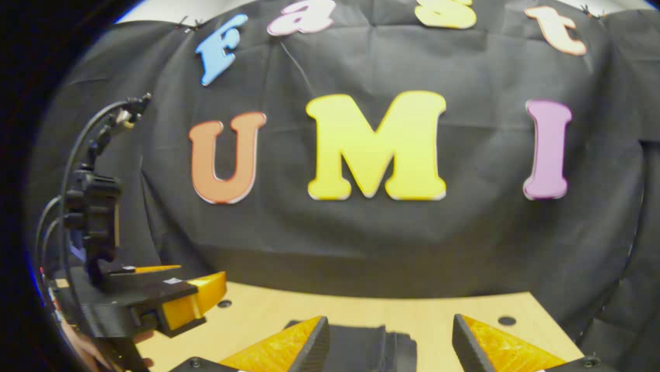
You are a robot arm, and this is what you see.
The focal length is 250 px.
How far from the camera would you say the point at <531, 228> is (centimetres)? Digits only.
52
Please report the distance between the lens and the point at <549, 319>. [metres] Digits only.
0.38
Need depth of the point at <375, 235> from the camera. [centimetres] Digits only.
63
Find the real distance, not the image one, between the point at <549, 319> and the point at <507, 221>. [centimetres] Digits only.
36
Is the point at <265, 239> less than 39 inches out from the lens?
Yes
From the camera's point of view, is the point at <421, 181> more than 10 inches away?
Yes
